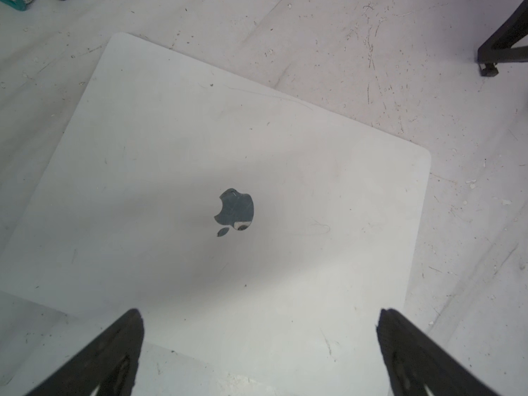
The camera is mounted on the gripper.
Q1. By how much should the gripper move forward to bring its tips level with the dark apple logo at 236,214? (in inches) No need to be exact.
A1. 4

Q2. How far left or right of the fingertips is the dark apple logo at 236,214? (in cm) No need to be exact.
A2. 2 to the left

